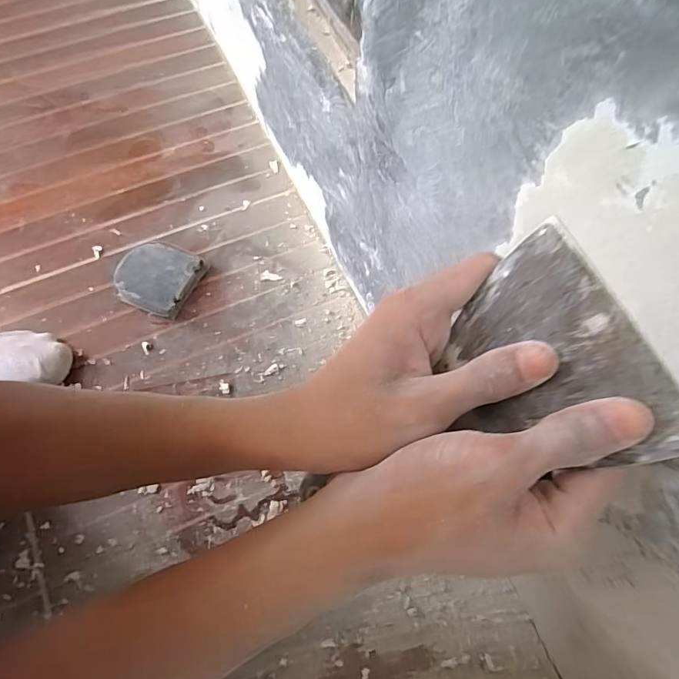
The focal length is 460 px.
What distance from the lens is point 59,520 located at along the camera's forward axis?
17.21 inches

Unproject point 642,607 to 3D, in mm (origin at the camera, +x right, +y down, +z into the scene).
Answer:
(163, 144, 249)

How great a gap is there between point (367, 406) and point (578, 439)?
8.0 cm

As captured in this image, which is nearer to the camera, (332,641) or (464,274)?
(464,274)

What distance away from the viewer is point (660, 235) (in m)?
0.15

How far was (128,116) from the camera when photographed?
636mm

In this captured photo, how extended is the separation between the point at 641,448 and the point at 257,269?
0.44m

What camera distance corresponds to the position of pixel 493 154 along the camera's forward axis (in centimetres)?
20.2

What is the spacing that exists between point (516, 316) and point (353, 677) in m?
0.37

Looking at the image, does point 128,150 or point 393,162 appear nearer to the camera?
point 393,162

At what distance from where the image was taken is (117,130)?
621 mm

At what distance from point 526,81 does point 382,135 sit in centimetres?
12.5

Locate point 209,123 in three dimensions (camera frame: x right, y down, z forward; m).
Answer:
(-0.176, -0.291, 0.627)

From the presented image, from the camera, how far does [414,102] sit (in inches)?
9.29

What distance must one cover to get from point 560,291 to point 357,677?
38.6 centimetres

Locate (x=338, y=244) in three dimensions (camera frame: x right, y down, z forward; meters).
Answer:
(-0.001, -0.104, 0.507)

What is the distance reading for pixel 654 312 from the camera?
0.527ft

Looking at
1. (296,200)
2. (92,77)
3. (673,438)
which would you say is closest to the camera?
(673,438)

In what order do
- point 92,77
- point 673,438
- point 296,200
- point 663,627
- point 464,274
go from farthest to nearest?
point 92,77 > point 296,200 > point 663,627 > point 464,274 > point 673,438

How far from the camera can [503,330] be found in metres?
0.20

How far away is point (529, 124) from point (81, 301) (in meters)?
0.50

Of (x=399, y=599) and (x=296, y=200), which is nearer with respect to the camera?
(x=399, y=599)

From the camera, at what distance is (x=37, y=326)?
0.51 meters
